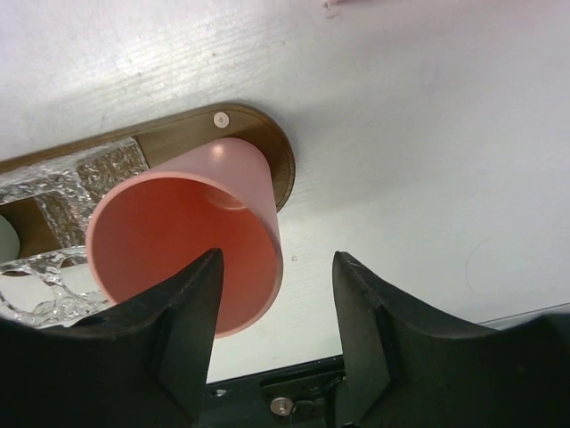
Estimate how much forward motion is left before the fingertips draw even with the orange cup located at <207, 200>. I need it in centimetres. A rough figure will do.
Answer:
10 centimetres.
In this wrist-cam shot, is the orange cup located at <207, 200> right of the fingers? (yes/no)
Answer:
No.
